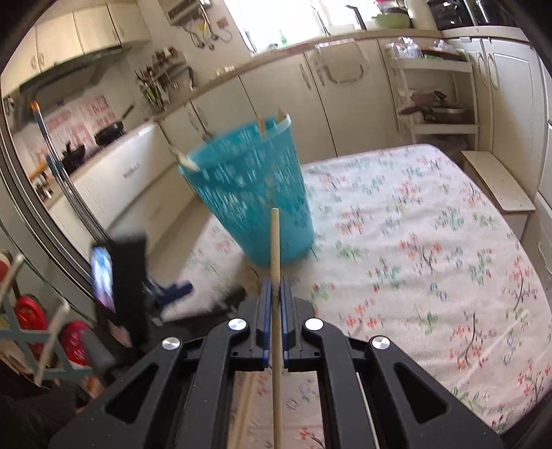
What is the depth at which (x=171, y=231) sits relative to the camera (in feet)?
4.516

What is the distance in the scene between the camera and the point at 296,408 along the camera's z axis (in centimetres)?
13.2

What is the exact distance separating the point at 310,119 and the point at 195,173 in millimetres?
993

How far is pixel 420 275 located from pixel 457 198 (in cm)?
15.2

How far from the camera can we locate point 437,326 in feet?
0.444

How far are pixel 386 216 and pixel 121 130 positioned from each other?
5.647 feet

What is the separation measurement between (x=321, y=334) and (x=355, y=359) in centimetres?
1.7

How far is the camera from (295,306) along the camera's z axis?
0.094 metres

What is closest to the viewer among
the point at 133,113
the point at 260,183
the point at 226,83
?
the point at 260,183

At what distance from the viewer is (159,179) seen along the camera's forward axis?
1257mm

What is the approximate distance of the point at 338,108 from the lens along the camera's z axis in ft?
2.942

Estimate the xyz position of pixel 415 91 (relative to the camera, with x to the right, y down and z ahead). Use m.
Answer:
(0.595, -0.600, 0.612)

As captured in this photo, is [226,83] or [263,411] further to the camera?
[226,83]

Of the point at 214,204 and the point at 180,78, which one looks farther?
the point at 180,78

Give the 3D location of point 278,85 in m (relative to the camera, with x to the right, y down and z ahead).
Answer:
(0.011, -0.738, 0.895)

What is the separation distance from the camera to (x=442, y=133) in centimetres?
64.1

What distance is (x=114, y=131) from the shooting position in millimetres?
1068

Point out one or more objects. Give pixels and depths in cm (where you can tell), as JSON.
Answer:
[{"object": "white shelf rack", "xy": [439, 90]}, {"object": "wooden chopstick", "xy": [275, 242], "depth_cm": 15.2}]
